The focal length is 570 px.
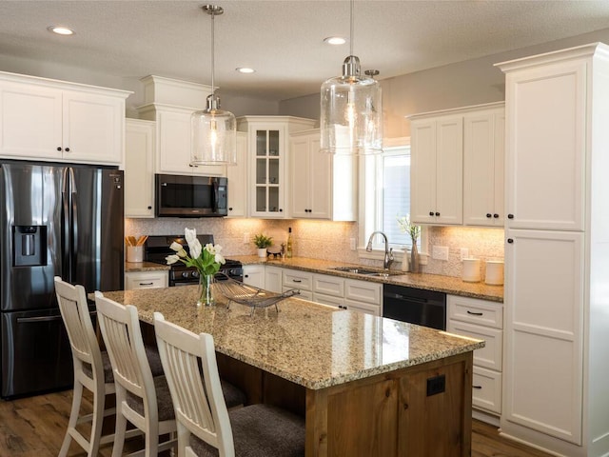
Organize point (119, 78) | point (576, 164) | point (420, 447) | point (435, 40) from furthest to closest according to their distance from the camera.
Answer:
point (119, 78) → point (435, 40) → point (576, 164) → point (420, 447)

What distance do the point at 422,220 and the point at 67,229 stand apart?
277cm

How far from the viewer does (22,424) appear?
3746mm

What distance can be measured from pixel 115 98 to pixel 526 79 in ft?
10.4

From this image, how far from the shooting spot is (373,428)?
2.08 m

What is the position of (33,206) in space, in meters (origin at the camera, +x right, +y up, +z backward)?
(-2.01, 0.17, -4.21)

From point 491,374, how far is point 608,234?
117cm

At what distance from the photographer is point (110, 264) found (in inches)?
180

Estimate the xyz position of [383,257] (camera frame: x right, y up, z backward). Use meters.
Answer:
(0.74, -0.27, -5.32)

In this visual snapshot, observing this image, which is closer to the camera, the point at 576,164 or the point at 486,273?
the point at 576,164

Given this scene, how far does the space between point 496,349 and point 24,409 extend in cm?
329

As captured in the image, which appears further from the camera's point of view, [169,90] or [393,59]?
[169,90]

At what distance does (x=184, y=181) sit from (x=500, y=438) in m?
3.48

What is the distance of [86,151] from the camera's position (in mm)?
4543

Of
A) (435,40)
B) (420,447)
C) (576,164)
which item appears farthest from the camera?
(435,40)

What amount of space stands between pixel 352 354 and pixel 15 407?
3.05 metres

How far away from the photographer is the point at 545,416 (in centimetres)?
343

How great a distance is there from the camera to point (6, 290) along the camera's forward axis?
4.15 meters

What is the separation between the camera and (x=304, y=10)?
11.5ft

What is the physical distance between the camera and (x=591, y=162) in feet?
10.6

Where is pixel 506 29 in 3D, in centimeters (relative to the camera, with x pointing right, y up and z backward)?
(136, 134, -382)

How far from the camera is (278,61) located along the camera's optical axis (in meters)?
4.73
